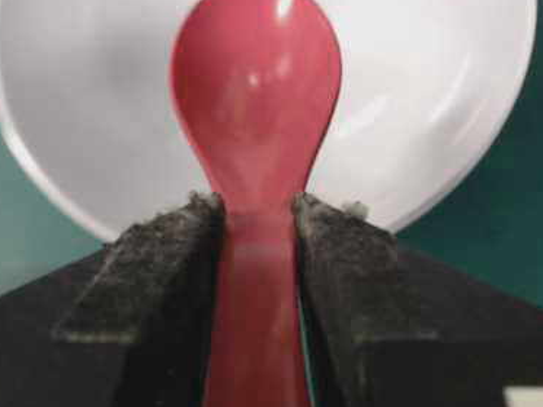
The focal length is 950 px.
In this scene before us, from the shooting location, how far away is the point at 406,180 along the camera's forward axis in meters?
0.26

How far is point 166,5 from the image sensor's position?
12.45 inches

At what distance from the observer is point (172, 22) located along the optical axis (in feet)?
1.04

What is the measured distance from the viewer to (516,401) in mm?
78

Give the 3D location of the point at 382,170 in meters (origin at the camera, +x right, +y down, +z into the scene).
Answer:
(0.032, -0.010, 0.277)

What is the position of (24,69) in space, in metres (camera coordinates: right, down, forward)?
(-0.070, -0.038, 0.269)

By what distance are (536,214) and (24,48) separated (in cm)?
16.7

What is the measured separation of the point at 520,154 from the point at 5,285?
17.8 centimetres

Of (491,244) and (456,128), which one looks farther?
(491,244)

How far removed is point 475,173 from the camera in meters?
0.31

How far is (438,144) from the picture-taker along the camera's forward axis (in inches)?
10.27

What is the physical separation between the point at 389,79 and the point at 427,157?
0.06m

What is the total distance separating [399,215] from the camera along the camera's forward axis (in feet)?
0.76

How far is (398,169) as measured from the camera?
10.64 inches

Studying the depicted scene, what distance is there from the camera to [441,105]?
0.28 metres

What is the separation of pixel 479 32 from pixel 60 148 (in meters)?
0.12

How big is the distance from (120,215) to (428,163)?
8.4cm

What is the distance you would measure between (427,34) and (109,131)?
4.11 inches

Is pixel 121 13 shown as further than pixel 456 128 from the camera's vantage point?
Yes

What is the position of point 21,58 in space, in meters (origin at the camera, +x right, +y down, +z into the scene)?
(-0.071, -0.041, 0.270)
